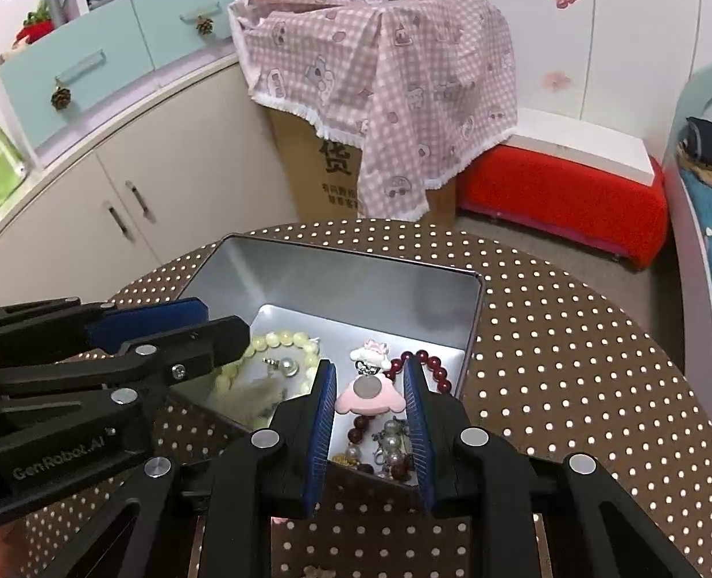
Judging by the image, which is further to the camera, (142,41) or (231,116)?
(231,116)

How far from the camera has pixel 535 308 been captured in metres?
0.208

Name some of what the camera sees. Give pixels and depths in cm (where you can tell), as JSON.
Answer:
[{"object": "pale green bead bracelet", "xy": [281, 342]}, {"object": "silver tin", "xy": [339, 284], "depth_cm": 19.1}, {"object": "pink cartoon charm", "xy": [370, 394], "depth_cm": 11.9}]

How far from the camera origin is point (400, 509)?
0.147 m

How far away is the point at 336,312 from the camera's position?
0.704ft

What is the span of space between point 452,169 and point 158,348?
949mm

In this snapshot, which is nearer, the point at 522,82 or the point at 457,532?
the point at 457,532

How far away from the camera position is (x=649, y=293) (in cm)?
94.4

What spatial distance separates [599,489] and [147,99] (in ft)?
3.190

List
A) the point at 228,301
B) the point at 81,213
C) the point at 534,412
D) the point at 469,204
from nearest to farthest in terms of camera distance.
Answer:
the point at 534,412, the point at 228,301, the point at 81,213, the point at 469,204

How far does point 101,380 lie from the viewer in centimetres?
7.7

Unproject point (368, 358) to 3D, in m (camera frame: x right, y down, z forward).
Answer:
(0.004, 0.025, 0.127)

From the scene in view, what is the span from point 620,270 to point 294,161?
1198mm

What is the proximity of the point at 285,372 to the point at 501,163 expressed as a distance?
1096mm

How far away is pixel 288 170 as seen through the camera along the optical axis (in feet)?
3.546

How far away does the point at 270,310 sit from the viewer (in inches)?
9.39

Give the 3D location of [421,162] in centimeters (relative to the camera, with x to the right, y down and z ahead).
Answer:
(15.2, -29.6, 78.4)

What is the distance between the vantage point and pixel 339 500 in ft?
0.506
